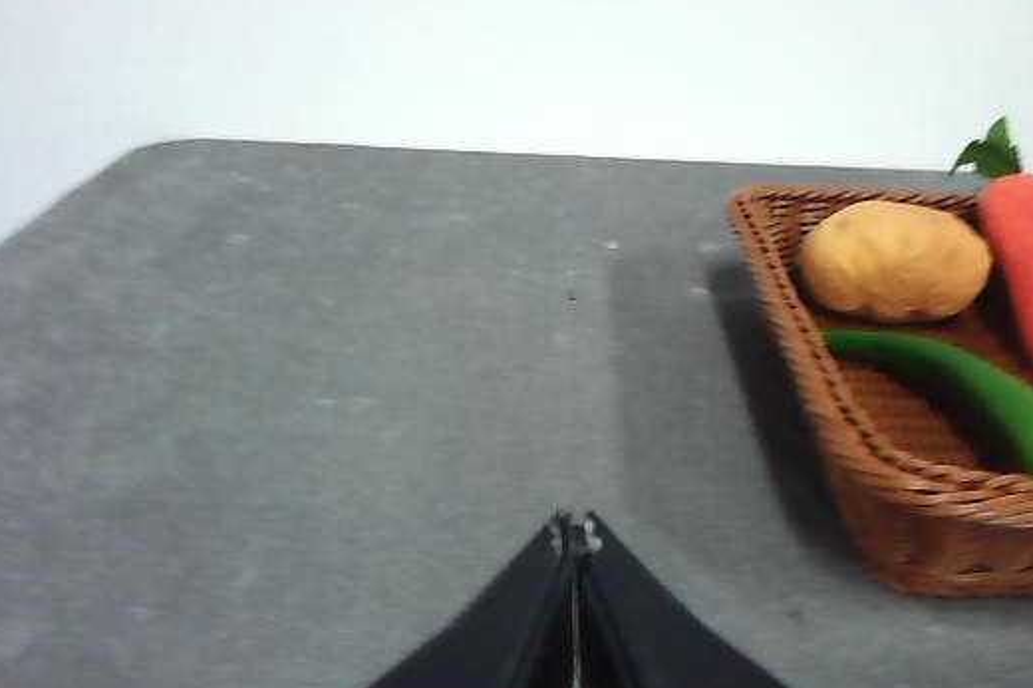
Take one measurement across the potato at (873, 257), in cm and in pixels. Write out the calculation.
Actual size ≈ 9.5 cm
Endpoints: (802, 242), (988, 282)
Apparent size = √((988 - 802)² + (282 - 242)²) = 190 px
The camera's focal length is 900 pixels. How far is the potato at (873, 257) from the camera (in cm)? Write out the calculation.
Depth = focal length · actual size / apparent size = 900 · 9.5 / 190 = 45.0 cm
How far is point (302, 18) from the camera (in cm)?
68.8
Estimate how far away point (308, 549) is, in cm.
31.9
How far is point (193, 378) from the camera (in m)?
0.414
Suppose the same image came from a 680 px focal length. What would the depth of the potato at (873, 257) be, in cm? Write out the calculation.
Depth = focal length · actual size / apparent size = 680 · 9.5 / 190 = 34.0 cm
